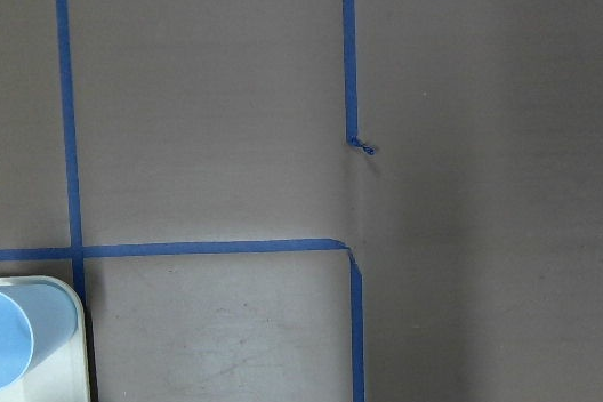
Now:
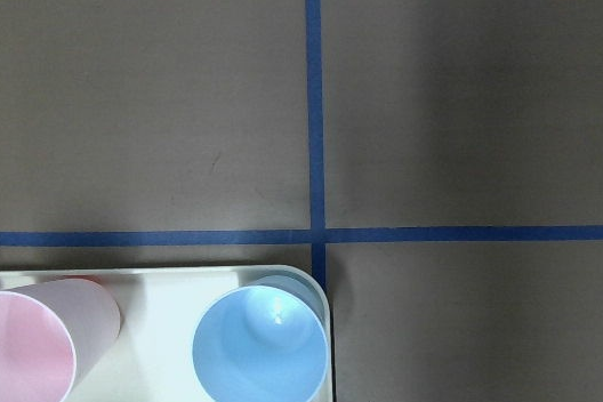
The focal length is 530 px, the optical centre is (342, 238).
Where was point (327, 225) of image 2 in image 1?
[83, 243]
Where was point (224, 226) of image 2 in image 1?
[1, 245]
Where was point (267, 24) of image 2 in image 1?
[30, 86]
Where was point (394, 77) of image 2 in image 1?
[131, 125]
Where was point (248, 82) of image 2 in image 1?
[16, 131]
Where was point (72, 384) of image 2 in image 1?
out of view
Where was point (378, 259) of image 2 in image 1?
[126, 270]
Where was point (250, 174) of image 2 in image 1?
[20, 202]
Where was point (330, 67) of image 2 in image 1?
[80, 118]
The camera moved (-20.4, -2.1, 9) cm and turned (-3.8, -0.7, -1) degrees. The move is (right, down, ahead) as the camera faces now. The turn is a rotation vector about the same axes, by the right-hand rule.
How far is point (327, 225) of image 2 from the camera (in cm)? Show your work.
Same point in image 1: (83, 243)
Lens distortion: small
With the camera's turn undone = (83, 243) rotated by (3.8, 0.7, 1) degrees = (91, 203)
Parallax in x = 91 - 327 = -236 px
Pixels from centre = 91 - 342 = -251 px
Depth = (focal length * move right - pixels from centre * move ahead) / parallax = (530 * (-20.4) - (-251) * 9) / (-236) = (-10812 - (-2259)) / (-236) = -8553 / (-236) = 36.2 cm
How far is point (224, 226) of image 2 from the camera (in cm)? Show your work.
Same point in image 1: (1, 245)
Lens distortion: small
With the camera's turn undone = (1, 245) rotated by (3.8, 0.7, 1) degrees = (10, 204)
Parallax in x = 10 - 224 = -214 px
Pixels from centre = 10 - 342 = -332 px
Depth = (focal length * move right - pixels from centre * move ahead) / parallax = (530 * (-20.4) - (-332) * 9) / (-214) = (-10812 - (-2988)) / (-214) = -7824 / (-214) = 36.6 cm
